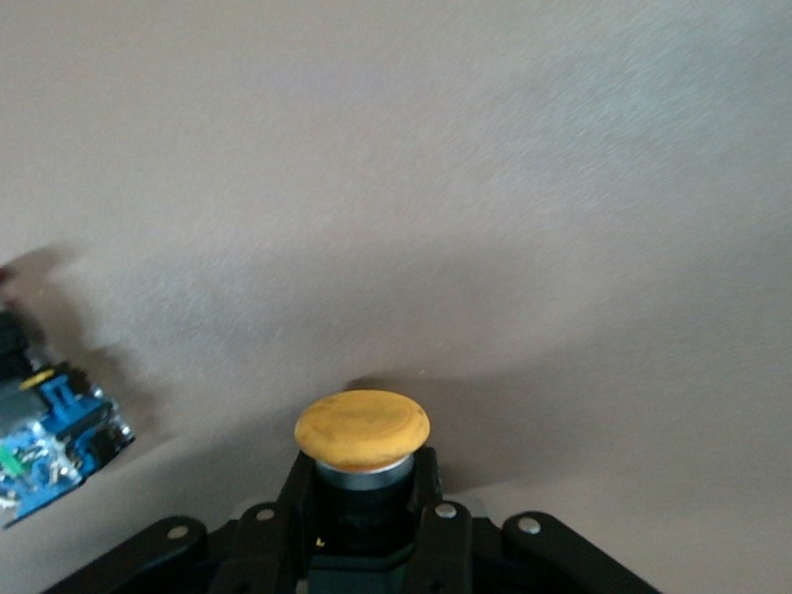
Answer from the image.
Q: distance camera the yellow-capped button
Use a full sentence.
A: The distance from the camera to the yellow-capped button is 13.6cm.
